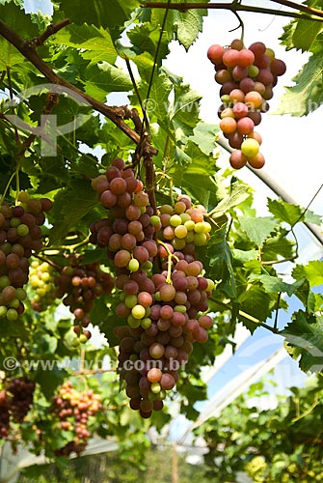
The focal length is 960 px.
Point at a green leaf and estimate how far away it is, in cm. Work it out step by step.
Location: (88, 42)
Edges: (59, 31), (116, 52)
Span in pixels = sqrt((116 - 59)^2 + (52 - 31)^2) = 61 px
True span ≈ 8.6 cm
Distance = focal length * true span / span in pixels = 960 * 8.6 / 61 = 135.3 cm
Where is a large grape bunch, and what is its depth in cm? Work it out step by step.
Location: (153, 284)
Edges: (122, 160), (161, 408)
Span in pixels = sqrt((161 - 122)^2 + (408 - 160)^2) = 251 px
True span ≈ 32.8 cm
Distance = focal length * true span / span in pixels = 960 * 32.8 / 251 = 125.5 cm
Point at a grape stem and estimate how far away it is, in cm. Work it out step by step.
Location: (168, 261)
Edges: (163, 241), (172, 283)
Span in pixels = sqrt((172 - 163)^2 + (283 - 241)^2) = 43 px
True span ≈ 5.8 cm
Distance = focal length * true span / span in pixels = 960 * 5.8 / 43 = 129.5 cm
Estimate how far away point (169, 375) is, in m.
1.247
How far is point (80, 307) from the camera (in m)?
1.792
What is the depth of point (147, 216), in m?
1.276
